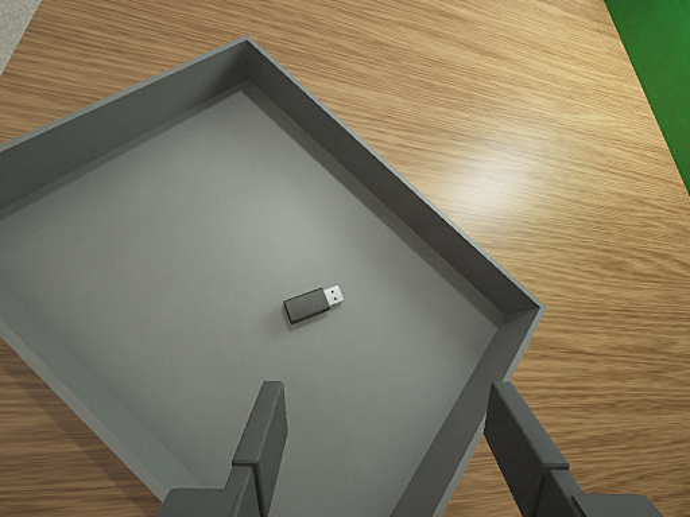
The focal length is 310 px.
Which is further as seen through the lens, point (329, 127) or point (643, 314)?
point (643, 314)

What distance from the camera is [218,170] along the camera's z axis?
238 millimetres

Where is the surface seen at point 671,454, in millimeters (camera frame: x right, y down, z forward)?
(277, 166, 262)

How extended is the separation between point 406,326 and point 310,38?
0.302 meters

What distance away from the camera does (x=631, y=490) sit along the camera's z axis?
241 millimetres

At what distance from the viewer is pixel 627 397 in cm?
26.9

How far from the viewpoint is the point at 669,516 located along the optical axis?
24.2 cm

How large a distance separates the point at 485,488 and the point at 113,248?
298 millimetres

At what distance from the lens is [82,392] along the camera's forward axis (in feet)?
0.493

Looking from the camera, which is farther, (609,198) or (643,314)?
(609,198)

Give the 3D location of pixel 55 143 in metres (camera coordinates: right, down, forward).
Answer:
(-0.176, -0.070, 0.188)

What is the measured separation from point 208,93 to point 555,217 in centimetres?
35.2

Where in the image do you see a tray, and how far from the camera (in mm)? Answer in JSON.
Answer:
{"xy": [205, 265], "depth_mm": 212}

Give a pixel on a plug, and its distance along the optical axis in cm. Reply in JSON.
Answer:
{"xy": [311, 303], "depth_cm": 21.3}

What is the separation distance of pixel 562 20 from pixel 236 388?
0.662 m

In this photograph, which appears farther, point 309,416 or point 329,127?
point 329,127

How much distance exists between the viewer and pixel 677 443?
267 mm

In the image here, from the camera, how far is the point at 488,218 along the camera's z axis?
29.8 cm

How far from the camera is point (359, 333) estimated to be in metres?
0.224
